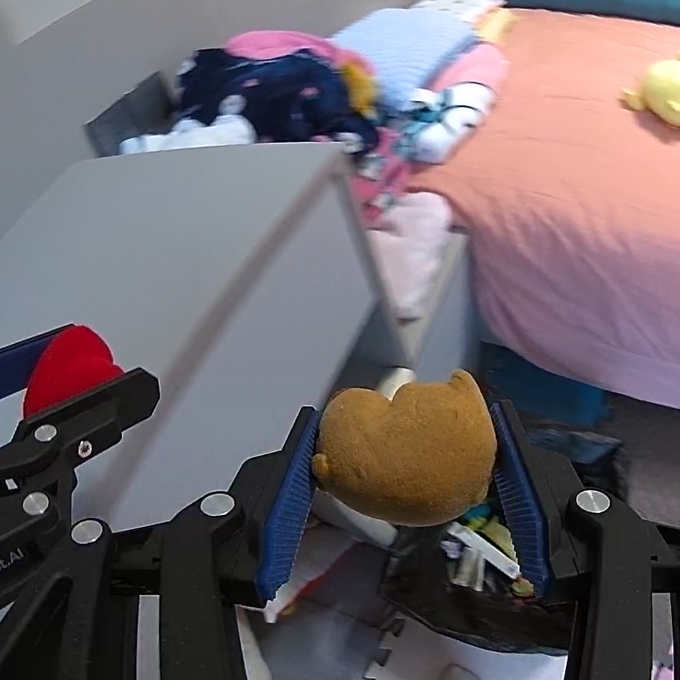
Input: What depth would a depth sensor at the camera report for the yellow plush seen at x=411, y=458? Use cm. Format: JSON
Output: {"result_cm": 9.4}
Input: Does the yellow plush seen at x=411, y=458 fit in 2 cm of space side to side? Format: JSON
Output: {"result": false}
